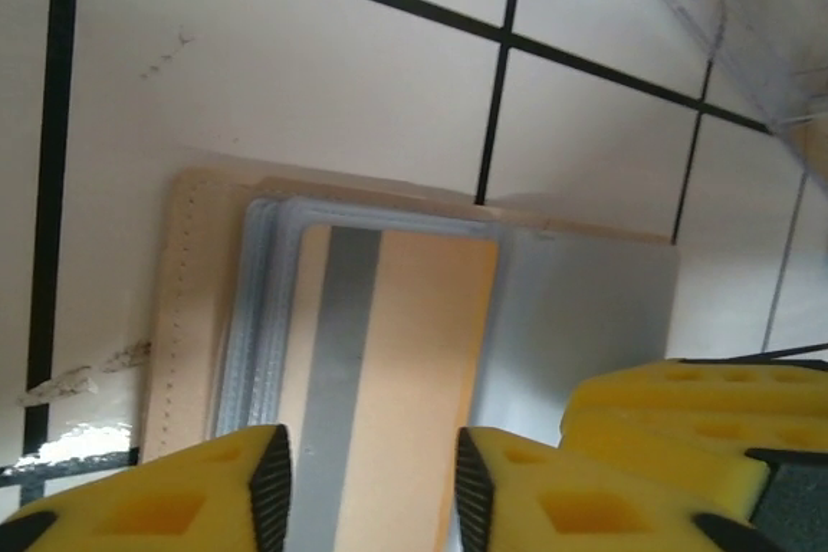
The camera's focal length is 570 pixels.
The credit card near (390,370) closer than 70 millimetres to the fingertips?
[1] Yes
[2] No
[1]
